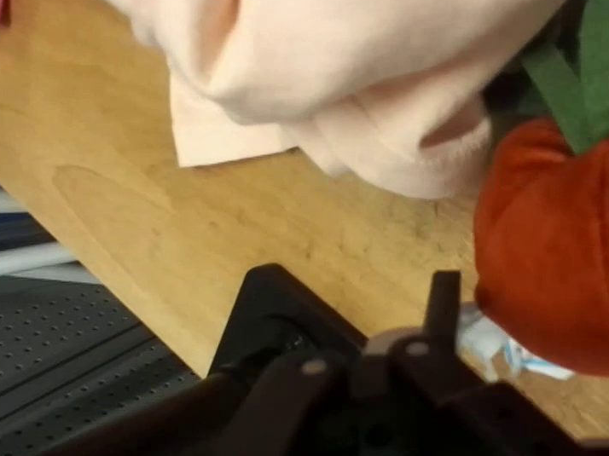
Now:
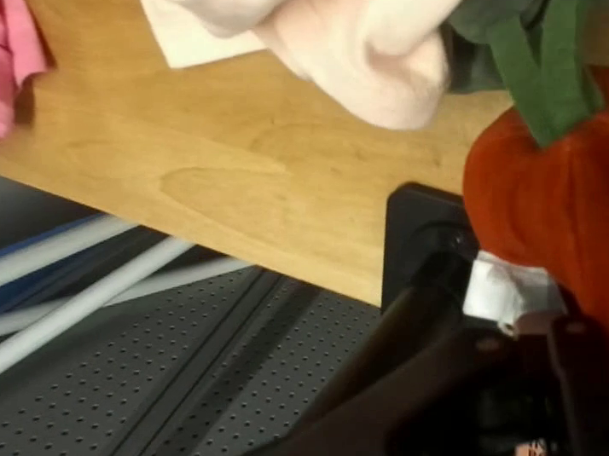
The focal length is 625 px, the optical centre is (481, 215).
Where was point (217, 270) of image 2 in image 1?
hidden
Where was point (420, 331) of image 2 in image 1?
[193, 427]
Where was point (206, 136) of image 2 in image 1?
[111, 144]
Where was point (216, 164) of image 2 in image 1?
[109, 173]
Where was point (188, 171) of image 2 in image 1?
[83, 171]
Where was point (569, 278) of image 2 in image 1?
moved
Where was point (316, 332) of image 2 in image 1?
hidden
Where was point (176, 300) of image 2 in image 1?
[90, 297]
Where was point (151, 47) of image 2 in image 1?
[96, 41]
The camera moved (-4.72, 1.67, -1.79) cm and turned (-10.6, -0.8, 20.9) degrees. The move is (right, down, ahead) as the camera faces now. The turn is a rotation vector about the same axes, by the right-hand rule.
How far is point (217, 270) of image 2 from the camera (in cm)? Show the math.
In image 1: hidden, so can't triangulate
Estimated depth ≈ 115.9 cm
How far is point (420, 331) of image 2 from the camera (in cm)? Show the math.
In image 1: (193, 427)
Lens distortion: small
With the camera's turn undone = (193, 427) rotated by (10.6, 0.8, -20.9) degrees = (288, 386)
Parallax in x = 288 - 420 = -132 px
Pixels from centre = 288 - 481 = -193 px
Depth = (focal length × move right - pixels from centre × move ahead) / parallax = (625 × (-4.72) - (-193) × (-1.79)) / (-132) = (-2950 - 345.47) / (-132) = -3295.47 / (-132) = 25.0 cm
